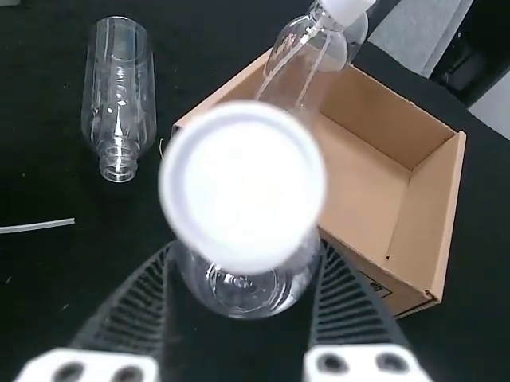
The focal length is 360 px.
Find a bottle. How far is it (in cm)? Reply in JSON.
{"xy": [119, 99], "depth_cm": 19.9}
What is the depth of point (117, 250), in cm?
18.9
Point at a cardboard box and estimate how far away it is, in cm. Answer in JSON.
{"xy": [394, 159], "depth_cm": 28.9}
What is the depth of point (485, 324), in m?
0.233
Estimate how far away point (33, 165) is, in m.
0.200
